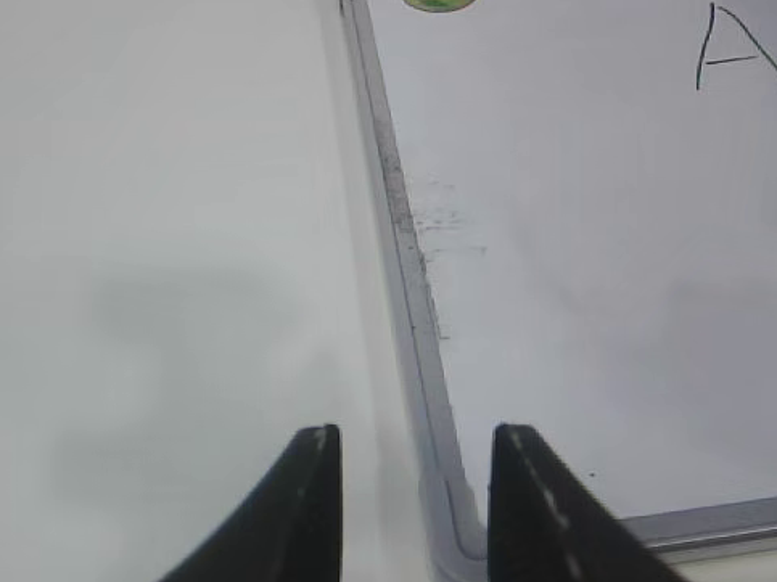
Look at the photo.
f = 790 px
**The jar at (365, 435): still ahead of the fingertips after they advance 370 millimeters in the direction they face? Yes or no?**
I don't see the jar anywhere in the frame.

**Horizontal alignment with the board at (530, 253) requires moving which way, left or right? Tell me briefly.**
My answer: right.

